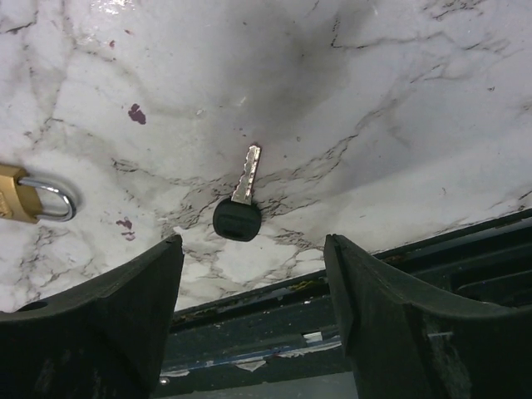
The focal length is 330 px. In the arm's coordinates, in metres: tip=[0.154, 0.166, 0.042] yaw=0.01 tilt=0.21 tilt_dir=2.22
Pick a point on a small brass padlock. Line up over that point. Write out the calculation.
Small brass padlock: at (21, 205)
Spot straight below the gripper: (265, 198)
Offset right in the image ≈ -0.134 m
Offset up in the image ≈ -0.003 m
Image right, in the arm's axes = (cos(yaw), sin(yaw)) = (cos(0.01), sin(0.01)) = (1.000, 0.010)
Image up, in the arm's axes = (-sin(yaw), cos(yaw)) = (-0.010, 1.000)
Move = offset right · image right + offset up · image up = -0.134 · (1.000, 0.010) + (-0.003) · (-0.010, 1.000) = (-0.134, -0.004) m
New position = tip + move = (0.154, 0.166) + (-0.134, -0.004) = (0.020, 0.162) m
Distance to move = √((-0.134)² + (-0.004)²) = 0.134 m
Already lined up (within 0.02 m)? 0.134 ≥ 0.02, so no
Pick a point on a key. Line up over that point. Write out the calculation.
Key: at (237, 219)
Spot straight below the gripper: (265, 198)
Offset right in the image ≈ -0.015 m
Offset up in the image ≈ -0.012 m
Image right, in the arm's axes = (cos(yaw), sin(yaw)) = (cos(0.01), sin(0.01)) = (1.000, 0.010)
Image up, in the arm's axes = (-sin(yaw), cos(yaw)) = (-0.010, 1.000)
Move = offset right · image right + offset up · image up = -0.015 · (1.000, 0.010) + (-0.012) · (-0.010, 1.000) = (-0.015, -0.012) m
New position = tip + move = (0.154, 0.166) + (-0.015, -0.012) = (0.139, 0.154) m
Distance to move = √((-0.015)² + (-0.012)²) = 0.019 m
Already lined up (within 0.02 m)? 0.019 < 0.02, so yes
